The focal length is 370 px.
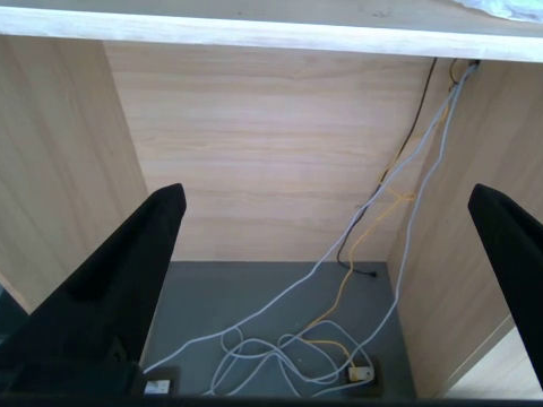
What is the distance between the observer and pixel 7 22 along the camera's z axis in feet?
0.910

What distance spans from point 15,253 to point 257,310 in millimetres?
704

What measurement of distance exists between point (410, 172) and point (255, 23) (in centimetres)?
80.6

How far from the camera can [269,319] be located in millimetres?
1126

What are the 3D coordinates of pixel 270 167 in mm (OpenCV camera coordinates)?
(2, -90, 990)

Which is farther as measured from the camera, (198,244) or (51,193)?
(198,244)

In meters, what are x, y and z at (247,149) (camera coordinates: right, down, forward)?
(-0.057, -0.132, 0.954)

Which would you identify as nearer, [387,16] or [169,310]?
[387,16]

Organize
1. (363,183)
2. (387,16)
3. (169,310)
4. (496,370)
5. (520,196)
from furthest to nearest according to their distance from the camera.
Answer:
(169,310), (363,183), (496,370), (520,196), (387,16)

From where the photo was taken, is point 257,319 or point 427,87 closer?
point 427,87

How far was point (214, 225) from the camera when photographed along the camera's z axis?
3.759 ft

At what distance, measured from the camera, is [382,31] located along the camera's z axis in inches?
10.38

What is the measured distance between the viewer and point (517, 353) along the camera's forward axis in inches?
26.56

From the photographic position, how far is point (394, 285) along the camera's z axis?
1.161m

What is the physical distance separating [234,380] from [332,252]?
18.78 inches

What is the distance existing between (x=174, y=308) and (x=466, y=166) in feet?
2.918

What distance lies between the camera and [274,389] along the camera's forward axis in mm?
1015

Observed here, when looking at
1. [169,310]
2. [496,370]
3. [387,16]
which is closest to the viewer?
[387,16]

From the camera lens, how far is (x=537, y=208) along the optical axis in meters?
0.555

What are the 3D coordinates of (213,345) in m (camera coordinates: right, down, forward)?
(-0.162, 0.406, 1.084)

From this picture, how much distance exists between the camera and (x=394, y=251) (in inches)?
46.16

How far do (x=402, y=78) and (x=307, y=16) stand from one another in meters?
0.610

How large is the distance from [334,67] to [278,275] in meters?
0.678
